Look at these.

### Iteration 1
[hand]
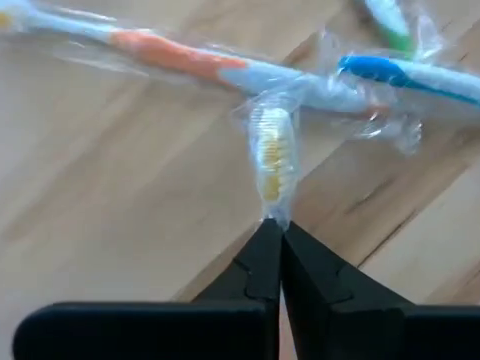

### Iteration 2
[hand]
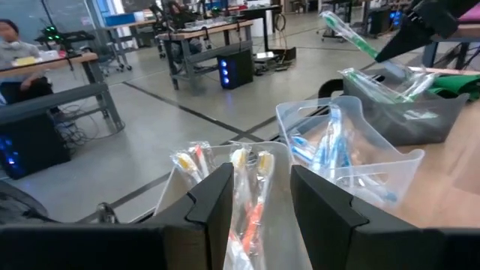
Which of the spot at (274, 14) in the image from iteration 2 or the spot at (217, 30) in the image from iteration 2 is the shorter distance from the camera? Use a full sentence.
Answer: Between the spot at (274, 14) in the image from iteration 2 and the spot at (217, 30) in the image from iteration 2, the lens is nearest to the spot at (217, 30) in the image from iteration 2.
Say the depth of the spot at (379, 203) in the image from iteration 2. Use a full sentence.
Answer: Judging by eye, the spot at (379, 203) in the image from iteration 2 is 29.9 centimeters from the camera.
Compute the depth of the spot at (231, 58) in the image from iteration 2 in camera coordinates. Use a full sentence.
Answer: Along the camera's viewing axis, the spot at (231, 58) in the image from iteration 2 is 345.3 centimeters out.
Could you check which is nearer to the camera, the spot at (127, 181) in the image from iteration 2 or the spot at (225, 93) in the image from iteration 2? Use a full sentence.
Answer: Between the spot at (127, 181) in the image from iteration 2 and the spot at (225, 93) in the image from iteration 2, the lens is nearest to the spot at (127, 181) in the image from iteration 2.
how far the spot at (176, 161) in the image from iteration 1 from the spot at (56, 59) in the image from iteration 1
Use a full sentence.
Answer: The segment joining the spot at (176, 161) in the image from iteration 1 and the spot at (56, 59) in the image from iteration 1 has a length of 7.0 centimeters.
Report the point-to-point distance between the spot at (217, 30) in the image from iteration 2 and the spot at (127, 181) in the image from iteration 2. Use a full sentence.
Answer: The estimated distance from the spot at (127, 181) in the image from iteration 2 to the spot at (217, 30) in the image from iteration 2 is 237.6 centimeters.
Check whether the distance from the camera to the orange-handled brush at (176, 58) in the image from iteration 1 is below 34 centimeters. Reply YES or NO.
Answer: YES
